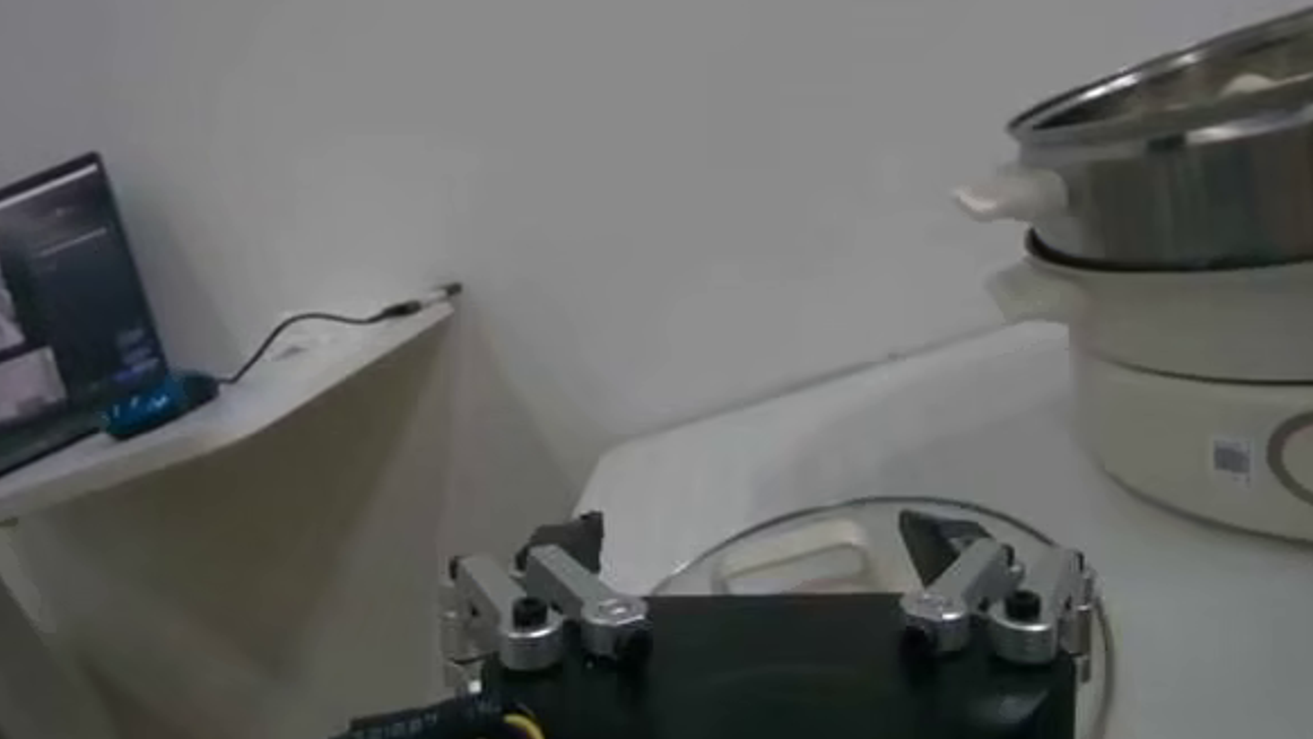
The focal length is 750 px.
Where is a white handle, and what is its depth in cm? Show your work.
Pixel: (1027, 195)
Opposite edges: (954, 193), (1065, 193)
Span in pixels = 1065 - 954 = 111 px
Actual span ≈ 6.1 cm
Depth = focal length × actual span / span in pixels = 750 × 6.1 / 111 = 41.2 cm
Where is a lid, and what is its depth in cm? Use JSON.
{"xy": [825, 550], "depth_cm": 37.8}
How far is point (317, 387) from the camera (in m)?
0.530
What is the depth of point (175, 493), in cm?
86.4
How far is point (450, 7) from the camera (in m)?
0.693
